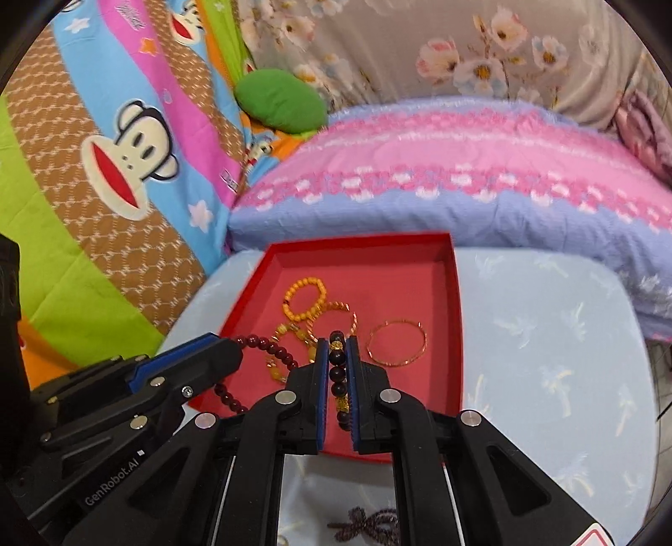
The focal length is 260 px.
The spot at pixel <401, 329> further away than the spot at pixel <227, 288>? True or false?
False.

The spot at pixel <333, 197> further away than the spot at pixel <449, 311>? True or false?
True.

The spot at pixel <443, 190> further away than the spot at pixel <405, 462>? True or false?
True.

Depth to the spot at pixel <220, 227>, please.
About 0.469 meters.

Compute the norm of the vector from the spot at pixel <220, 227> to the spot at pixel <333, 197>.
About 0.231 meters.

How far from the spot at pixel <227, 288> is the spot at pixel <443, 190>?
About 0.376 meters.

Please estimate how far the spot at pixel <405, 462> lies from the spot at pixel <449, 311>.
About 0.227 meters.

